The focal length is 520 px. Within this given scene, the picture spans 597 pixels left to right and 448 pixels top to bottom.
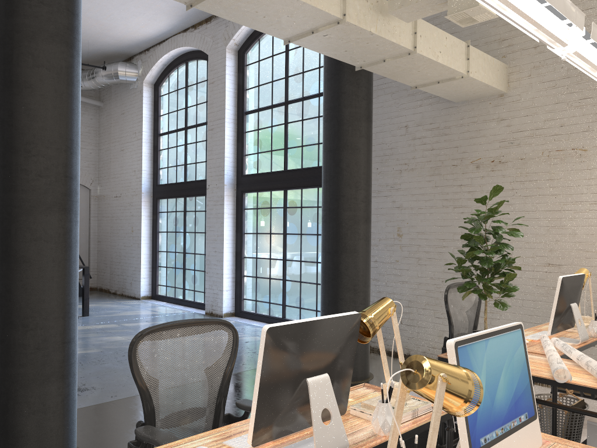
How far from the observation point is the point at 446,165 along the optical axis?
5956mm

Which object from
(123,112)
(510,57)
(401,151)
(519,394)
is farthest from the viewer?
(123,112)

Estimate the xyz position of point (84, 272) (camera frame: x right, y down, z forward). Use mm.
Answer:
(-3729, 708, 8998)

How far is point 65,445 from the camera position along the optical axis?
327 cm

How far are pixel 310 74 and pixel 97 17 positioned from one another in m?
4.44

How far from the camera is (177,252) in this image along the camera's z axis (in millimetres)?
10740

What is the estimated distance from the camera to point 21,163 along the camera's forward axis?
10.2 feet

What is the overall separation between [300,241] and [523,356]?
6384 mm

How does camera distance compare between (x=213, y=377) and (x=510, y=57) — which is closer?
(x=213, y=377)

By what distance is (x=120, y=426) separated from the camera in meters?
4.00

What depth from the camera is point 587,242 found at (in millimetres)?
4880

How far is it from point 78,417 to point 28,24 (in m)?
2.94

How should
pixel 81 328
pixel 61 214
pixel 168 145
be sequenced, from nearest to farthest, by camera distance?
pixel 61 214 → pixel 81 328 → pixel 168 145

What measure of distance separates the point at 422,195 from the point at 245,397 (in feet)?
10.3

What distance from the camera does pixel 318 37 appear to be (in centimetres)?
394

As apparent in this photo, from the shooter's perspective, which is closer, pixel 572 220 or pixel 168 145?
pixel 572 220

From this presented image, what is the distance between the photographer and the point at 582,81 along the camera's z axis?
493 cm

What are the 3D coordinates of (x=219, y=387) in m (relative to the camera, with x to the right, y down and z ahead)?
(-0.39, 0.78, 2.58)

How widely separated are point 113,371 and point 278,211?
387 cm

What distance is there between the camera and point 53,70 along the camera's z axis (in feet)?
10.4

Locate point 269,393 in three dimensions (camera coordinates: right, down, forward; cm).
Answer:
(-10, 53, 171)

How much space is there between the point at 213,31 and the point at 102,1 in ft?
6.26

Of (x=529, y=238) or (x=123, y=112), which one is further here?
(x=123, y=112)
